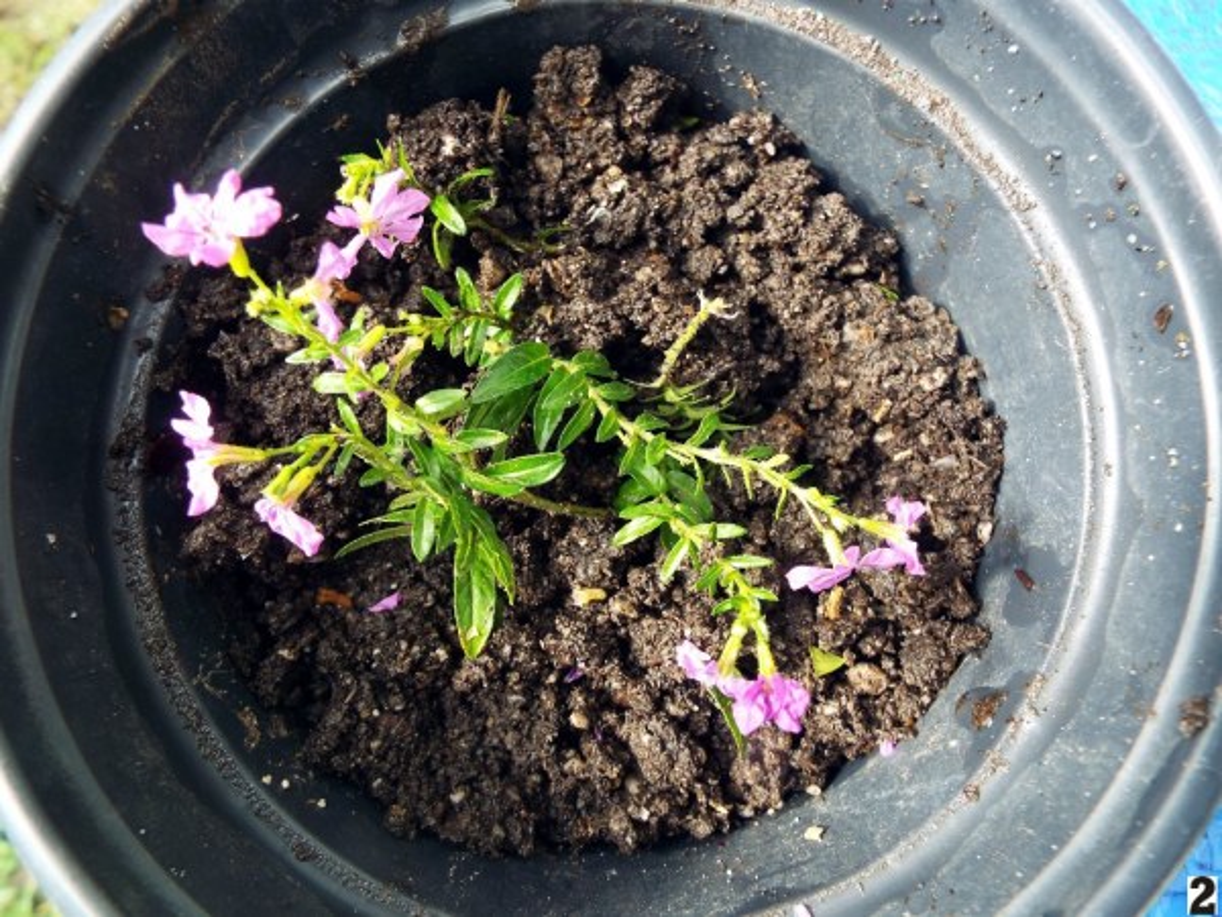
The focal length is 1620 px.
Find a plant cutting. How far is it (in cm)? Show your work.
Position in the image: (528, 416)
Edges: (174, 190), (882, 673)
Span in the image = sqrt((882 - 174)^2 + (673 - 190)^2) = 857 px
Real span ≈ 9.6 cm
Distance = focal length * real span / span in the image = 1620 * 9.6 / 857 = 18.1 cm
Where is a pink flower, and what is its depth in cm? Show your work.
Position in the image: (214, 221)
Edges: (151, 241), (275, 200)
Span in the image = sqrt((275 - 151)^2 + (241 - 200)^2) = 131 px
Real span ≈ 1.2 cm
Distance = focal length * real span / span in the image = 1620 * 1.2 / 131 = 14.8 cm
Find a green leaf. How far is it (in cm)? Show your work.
Position in the image: (473, 602)
Edges: (473, 553), (475, 655)
Span in the image = sqrt((475 - 473)^2 + (655 - 553)^2) = 102 px
Real span ≈ 1.1 cm
Distance = focal length * real span / span in the image = 1620 * 1.1 / 102 = 17.5 cm
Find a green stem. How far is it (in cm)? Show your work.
Position in the image: (736, 463)
Edges: (557, 361), (870, 528)
Span in the image = sqrt((870 - 557)^2 + (528 - 361)^2) = 355 px
Real span ≈ 3.9 cm
Distance = focal length * real span / span in the image = 1620 * 3.9 / 355 = 17.8 cm
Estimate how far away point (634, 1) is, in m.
0.193
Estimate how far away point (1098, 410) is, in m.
0.181
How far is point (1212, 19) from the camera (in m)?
0.210
